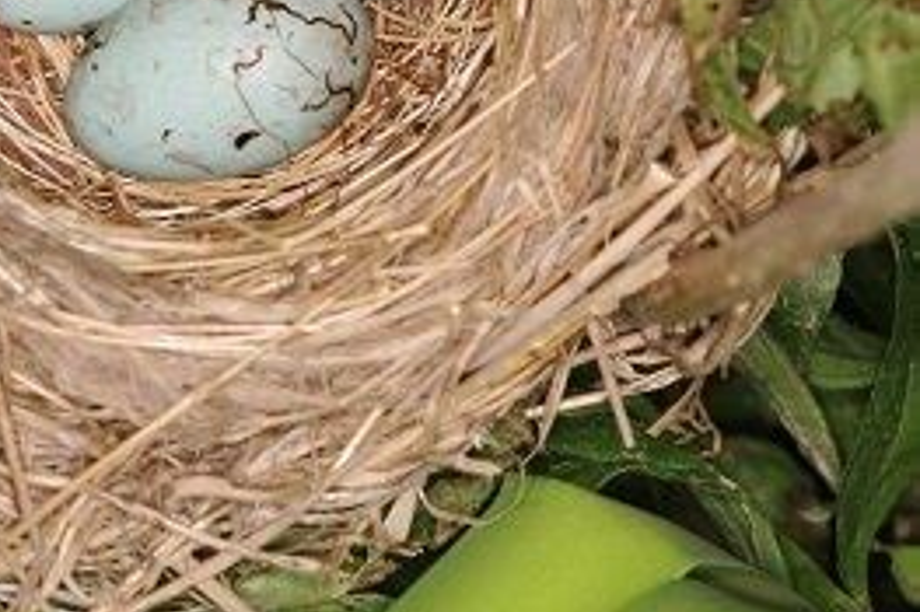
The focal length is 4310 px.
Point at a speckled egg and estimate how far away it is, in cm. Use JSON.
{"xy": [222, 71], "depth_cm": 37.8}
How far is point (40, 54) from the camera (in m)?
0.406
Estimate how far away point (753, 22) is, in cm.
35.3
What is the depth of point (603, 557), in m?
0.356
